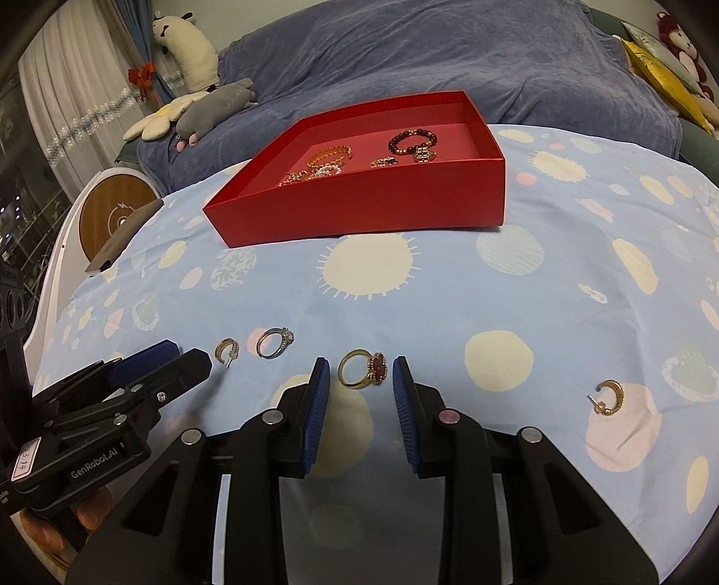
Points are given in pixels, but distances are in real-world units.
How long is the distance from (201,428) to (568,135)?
1.630 feet

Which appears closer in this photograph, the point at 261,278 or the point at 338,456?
the point at 338,456

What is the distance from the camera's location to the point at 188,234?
0.303 meters

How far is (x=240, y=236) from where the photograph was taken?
0.231 m

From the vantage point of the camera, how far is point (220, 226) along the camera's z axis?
226mm

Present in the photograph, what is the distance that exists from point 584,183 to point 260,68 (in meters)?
1.594

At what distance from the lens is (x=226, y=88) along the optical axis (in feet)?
3.107

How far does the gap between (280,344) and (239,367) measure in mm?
31

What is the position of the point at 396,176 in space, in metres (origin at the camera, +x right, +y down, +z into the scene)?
(0.022, -0.071, 0.158)

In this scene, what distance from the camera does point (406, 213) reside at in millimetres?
179

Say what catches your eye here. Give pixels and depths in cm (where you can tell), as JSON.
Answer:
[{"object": "red box", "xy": [360, 216], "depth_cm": 19.0}, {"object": "gold hoop earring", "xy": [226, 350]}, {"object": "red stone", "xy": [379, 368], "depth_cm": 13.3}, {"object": "silver ring", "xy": [274, 342]}]

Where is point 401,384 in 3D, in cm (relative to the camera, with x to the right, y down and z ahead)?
(1.7, 3.6, 10.3)

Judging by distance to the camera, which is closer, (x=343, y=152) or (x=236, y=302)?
(x=236, y=302)

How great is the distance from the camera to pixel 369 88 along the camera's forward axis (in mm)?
671

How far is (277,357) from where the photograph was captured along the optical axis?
0.152 m

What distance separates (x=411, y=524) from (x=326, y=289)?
0.142 meters

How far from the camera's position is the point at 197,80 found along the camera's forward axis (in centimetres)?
116.7

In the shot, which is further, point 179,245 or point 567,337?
point 179,245
